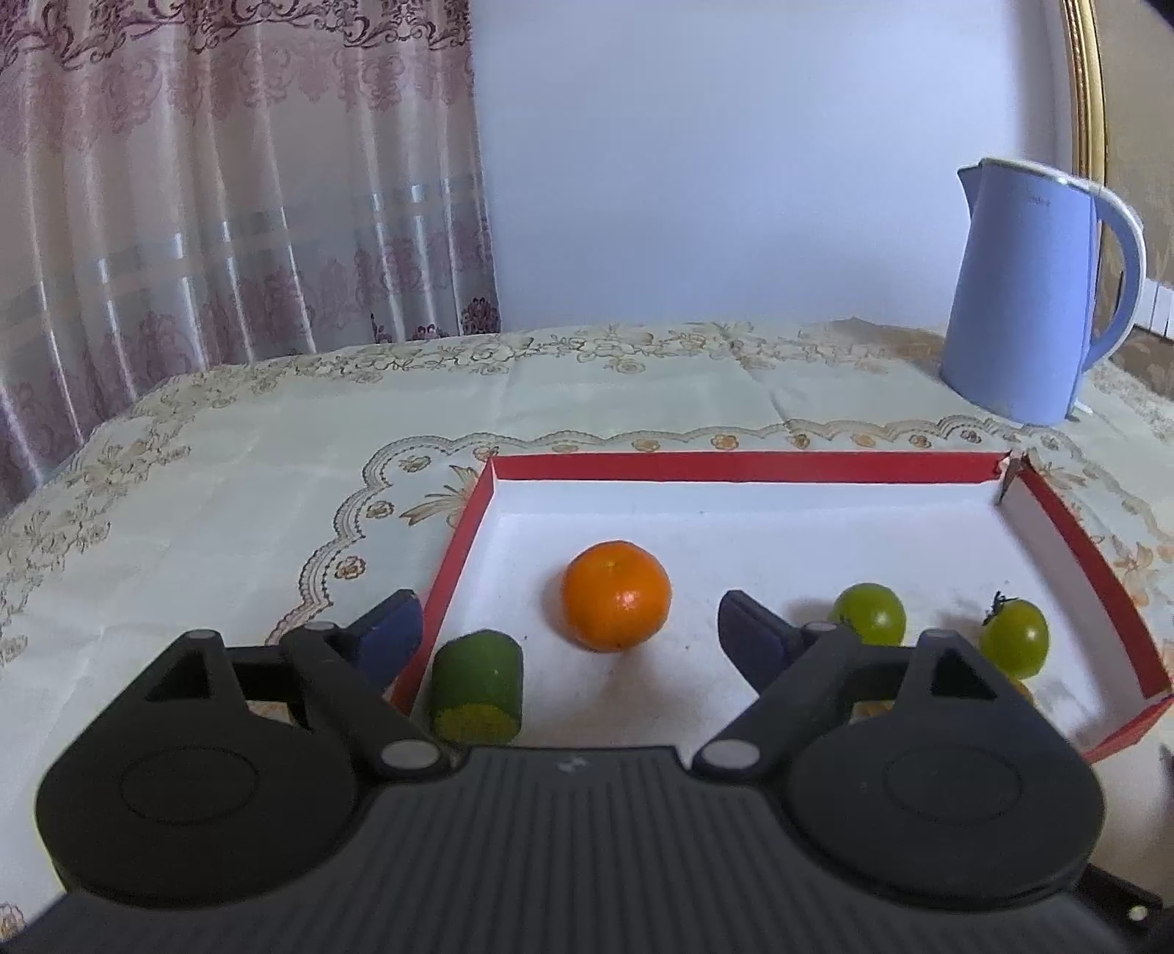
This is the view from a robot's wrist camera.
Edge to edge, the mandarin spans 4 cm.
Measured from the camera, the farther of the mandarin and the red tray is the red tray.
